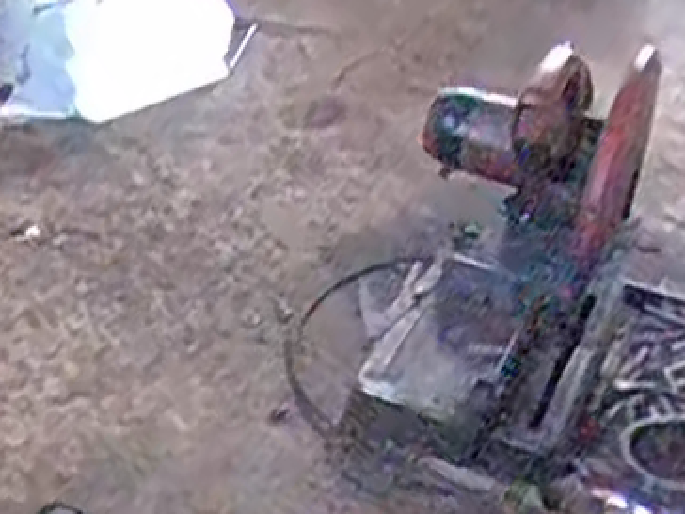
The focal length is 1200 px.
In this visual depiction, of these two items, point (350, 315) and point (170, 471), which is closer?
point (170, 471)

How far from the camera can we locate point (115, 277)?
5.550ft

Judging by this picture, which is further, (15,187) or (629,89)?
(15,187)

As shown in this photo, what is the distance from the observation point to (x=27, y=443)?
4.610 feet

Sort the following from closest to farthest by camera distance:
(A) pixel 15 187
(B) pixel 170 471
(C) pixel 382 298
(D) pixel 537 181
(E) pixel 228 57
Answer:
(B) pixel 170 471
(D) pixel 537 181
(C) pixel 382 298
(A) pixel 15 187
(E) pixel 228 57

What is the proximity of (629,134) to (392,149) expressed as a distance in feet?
2.98

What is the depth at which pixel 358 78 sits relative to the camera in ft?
8.10

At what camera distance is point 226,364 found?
1.56 metres

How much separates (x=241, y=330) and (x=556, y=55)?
551 millimetres

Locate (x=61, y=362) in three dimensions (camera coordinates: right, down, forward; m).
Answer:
(-0.363, 0.136, 1.532)

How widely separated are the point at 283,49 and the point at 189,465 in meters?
1.31

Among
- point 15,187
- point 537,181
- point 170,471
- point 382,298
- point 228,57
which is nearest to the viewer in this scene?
point 170,471

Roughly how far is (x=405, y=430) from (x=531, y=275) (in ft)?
0.93

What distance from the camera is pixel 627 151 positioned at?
145.2 cm

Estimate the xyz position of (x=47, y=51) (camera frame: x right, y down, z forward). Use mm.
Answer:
(-519, -362, 2093)

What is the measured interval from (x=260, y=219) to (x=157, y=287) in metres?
0.25

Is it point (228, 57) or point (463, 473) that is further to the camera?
point (228, 57)

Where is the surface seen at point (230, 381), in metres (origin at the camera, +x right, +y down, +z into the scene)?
(-0.144, 0.160, 1.543)

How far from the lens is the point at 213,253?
1.79 m

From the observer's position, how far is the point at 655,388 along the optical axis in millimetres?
1546

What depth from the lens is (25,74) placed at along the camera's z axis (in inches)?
83.39

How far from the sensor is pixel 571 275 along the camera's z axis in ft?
5.31

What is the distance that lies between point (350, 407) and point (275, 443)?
0.475 ft
